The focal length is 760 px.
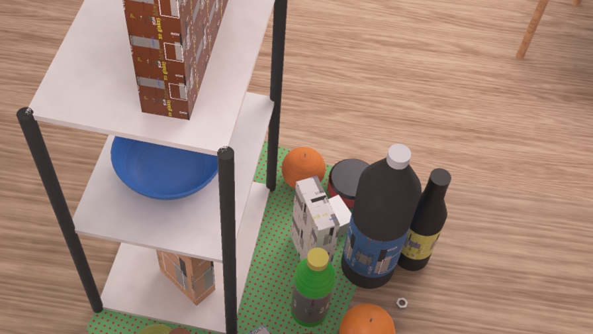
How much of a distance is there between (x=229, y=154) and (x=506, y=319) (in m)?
0.644

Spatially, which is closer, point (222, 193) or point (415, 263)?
point (222, 193)

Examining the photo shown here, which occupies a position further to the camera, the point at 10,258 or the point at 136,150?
the point at 10,258

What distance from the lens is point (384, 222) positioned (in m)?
1.048

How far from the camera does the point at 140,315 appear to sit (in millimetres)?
1161

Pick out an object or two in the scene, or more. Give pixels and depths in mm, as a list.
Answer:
- bottle (380, 219): 1042 mm
- box (313, 219): 1094 mm

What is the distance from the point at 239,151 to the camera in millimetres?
1057

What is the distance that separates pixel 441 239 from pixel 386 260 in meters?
0.177

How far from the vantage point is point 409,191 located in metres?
1.019

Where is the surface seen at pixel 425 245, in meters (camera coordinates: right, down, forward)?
(0.200, 0.121, 1.171)

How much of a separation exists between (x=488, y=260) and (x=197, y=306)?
485 millimetres

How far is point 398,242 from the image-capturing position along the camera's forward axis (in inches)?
43.65

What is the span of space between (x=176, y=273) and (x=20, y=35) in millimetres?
1704

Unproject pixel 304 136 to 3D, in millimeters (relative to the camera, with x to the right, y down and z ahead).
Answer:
(24, -97, 2378)

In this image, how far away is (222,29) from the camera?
2.836 ft

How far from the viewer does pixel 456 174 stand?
232.7 cm

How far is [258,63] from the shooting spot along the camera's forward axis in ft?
8.335

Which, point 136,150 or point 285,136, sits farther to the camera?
point 285,136
